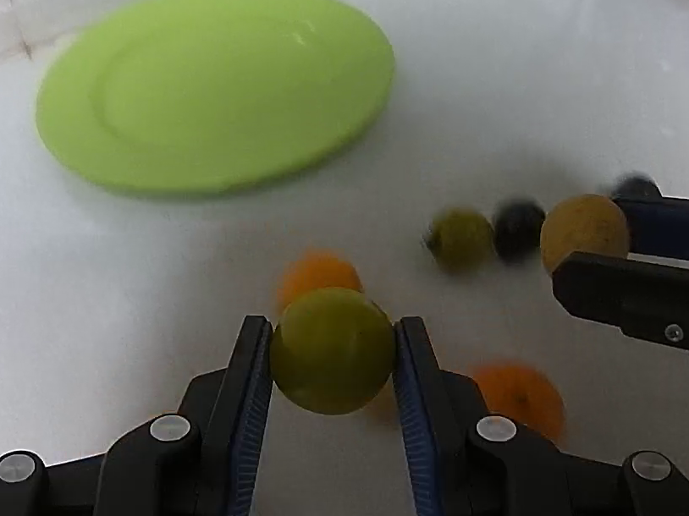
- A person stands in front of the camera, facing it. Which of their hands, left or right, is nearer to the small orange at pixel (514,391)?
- Left.
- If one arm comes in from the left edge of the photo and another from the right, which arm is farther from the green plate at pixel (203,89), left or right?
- Right.
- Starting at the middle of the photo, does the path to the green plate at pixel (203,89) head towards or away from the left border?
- Towards.
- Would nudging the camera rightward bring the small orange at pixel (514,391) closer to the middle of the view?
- Yes.
